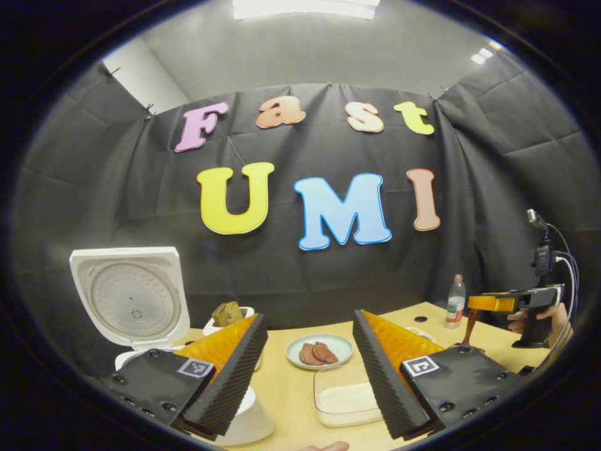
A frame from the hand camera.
Work out how far the plate at 337,347 is from the camera's viewpoint. about 55.4 centimeters
Tell me: the point at 368,264 or the point at 320,81, which is nearer the camera? the point at 368,264
Distance of the point at 477,239 from the lens? about 59.0 centimeters
Which is closest to the camera between the point at 180,99 and the point at 227,222? the point at 227,222
How far would I have to move to get from the plate at 337,347 to the point at 410,111 in a straight line? about 131.9 centimeters
Can you tell if the point at 230,317 is closer to the camera than the point at 410,111? yep
